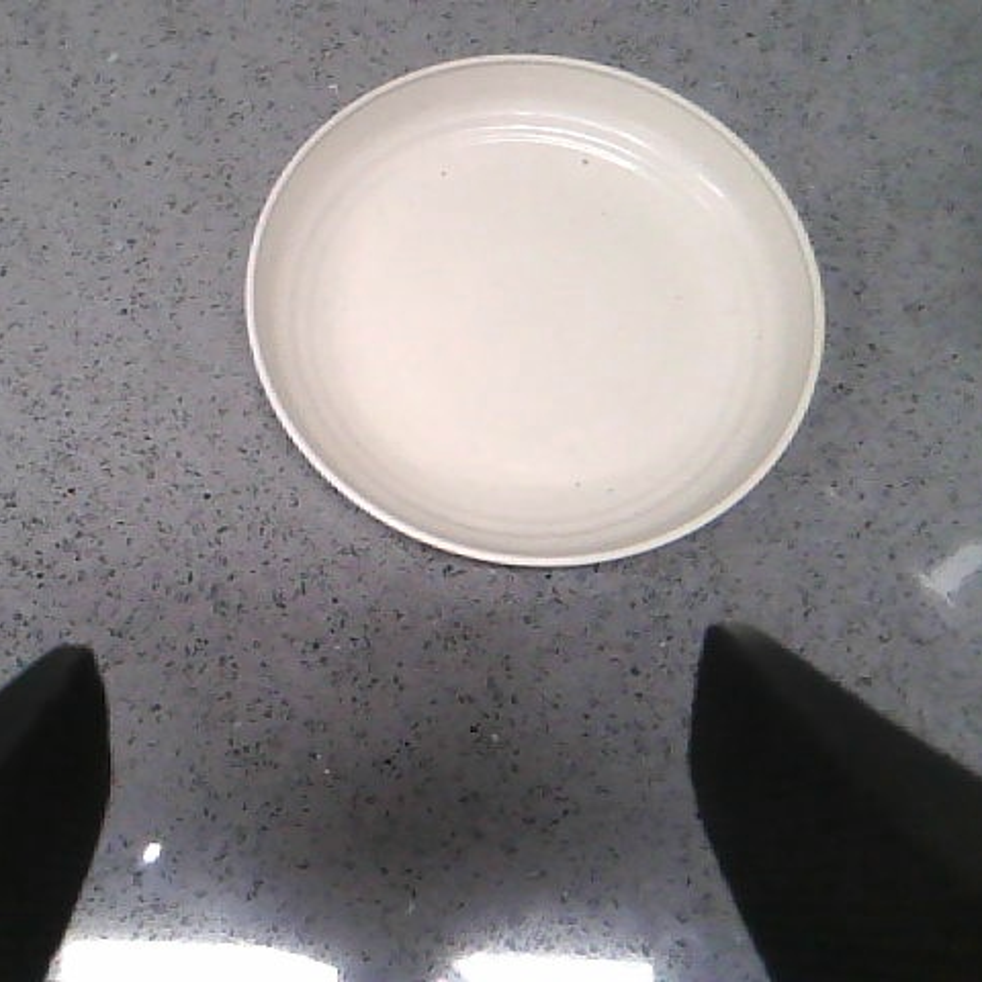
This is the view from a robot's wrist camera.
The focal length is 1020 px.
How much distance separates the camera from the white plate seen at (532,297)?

It's about 0.366 meters away.

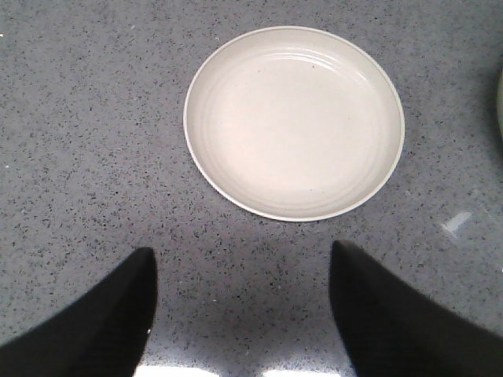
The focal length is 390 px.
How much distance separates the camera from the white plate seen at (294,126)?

It's about 0.366 meters away.

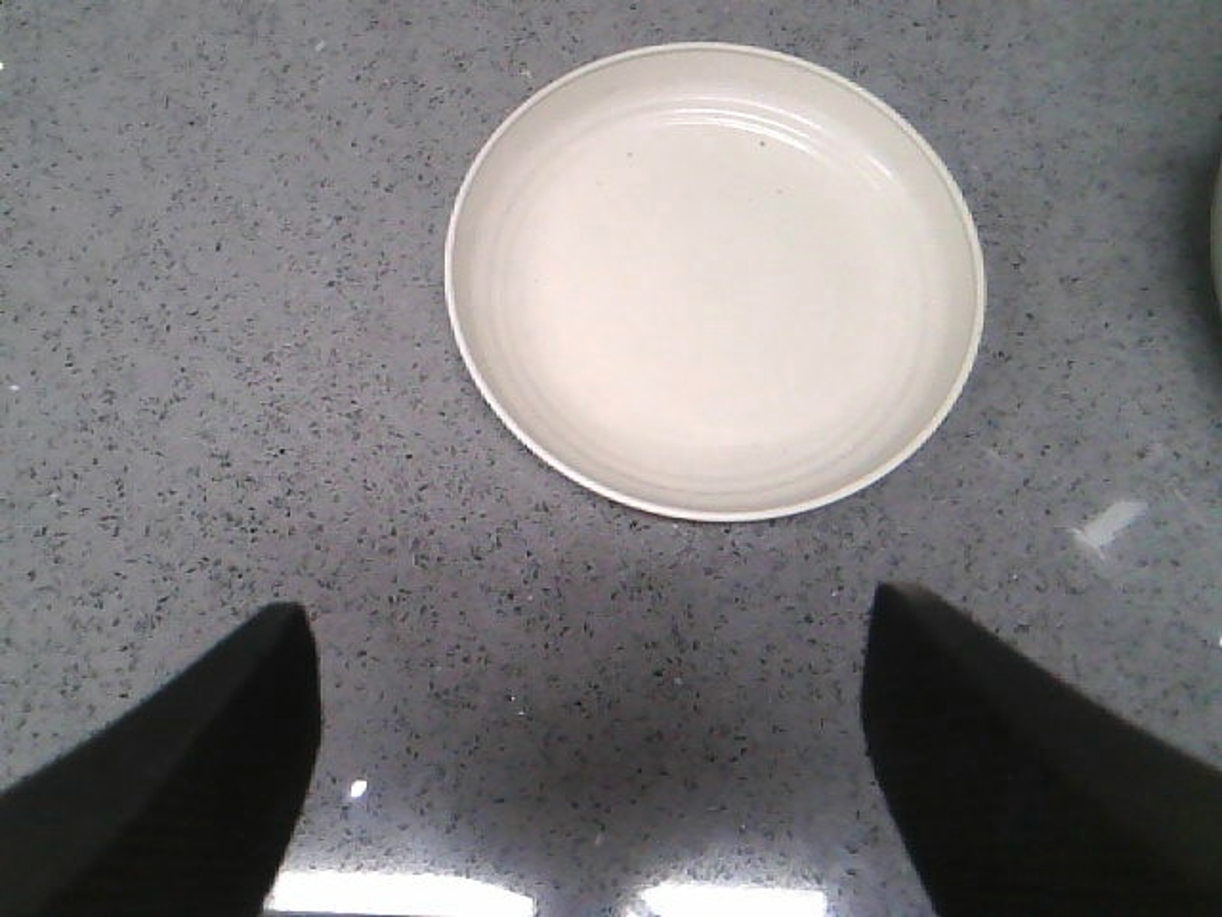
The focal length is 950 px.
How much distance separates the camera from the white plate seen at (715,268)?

It's about 0.367 meters away.

